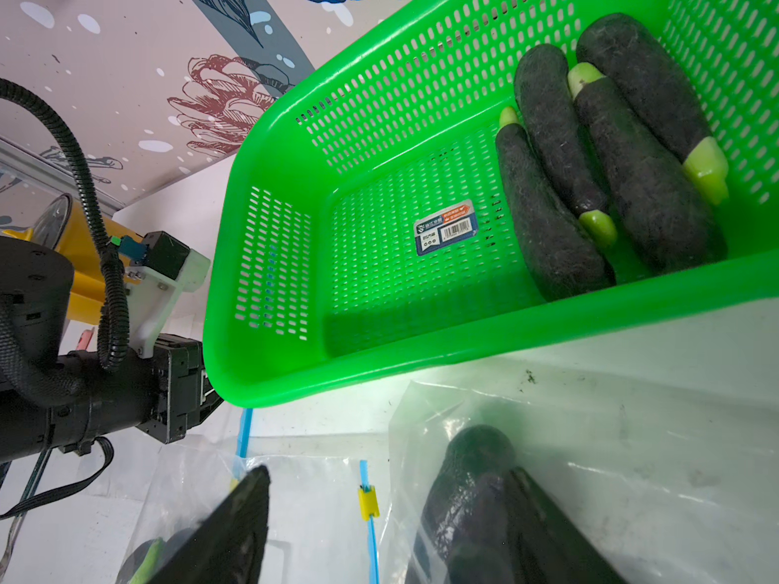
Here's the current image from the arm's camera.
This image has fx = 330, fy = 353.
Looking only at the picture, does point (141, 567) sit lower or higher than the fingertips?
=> lower
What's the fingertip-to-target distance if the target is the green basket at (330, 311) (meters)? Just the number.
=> 0.238
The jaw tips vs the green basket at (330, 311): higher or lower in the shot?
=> lower
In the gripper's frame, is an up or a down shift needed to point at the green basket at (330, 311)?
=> down
